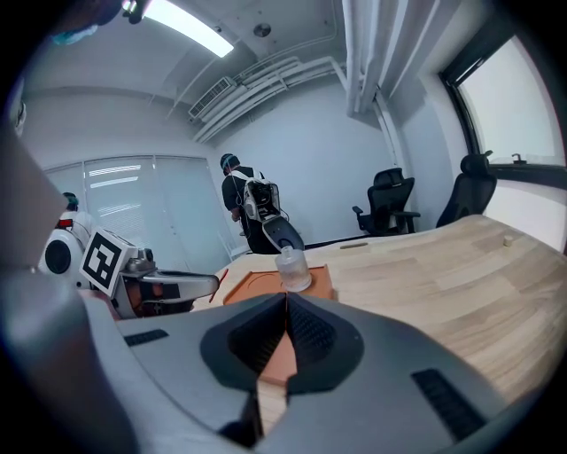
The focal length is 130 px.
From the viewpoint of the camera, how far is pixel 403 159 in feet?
3.693

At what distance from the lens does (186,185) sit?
1940 mm

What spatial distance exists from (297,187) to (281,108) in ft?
4.698

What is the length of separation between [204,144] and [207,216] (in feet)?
5.111

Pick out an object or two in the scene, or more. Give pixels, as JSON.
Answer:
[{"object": "knife", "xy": [222, 277]}]

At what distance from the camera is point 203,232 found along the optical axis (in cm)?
211.5

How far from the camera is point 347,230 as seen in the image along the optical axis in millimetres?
2034

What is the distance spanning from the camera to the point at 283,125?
193.6cm

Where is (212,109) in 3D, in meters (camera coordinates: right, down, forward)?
(-1.201, -1.917, 1.619)

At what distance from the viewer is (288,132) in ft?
6.373

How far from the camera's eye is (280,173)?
2178 millimetres

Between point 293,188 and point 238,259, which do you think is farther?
point 293,188

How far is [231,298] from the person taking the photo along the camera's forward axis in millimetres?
303

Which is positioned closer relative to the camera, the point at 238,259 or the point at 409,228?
the point at 238,259

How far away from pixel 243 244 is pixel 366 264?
2.548 m

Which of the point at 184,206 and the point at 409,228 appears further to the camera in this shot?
the point at 184,206

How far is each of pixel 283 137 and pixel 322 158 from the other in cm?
73.1

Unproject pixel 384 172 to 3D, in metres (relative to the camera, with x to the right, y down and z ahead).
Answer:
(0.903, -0.493, 1.017)
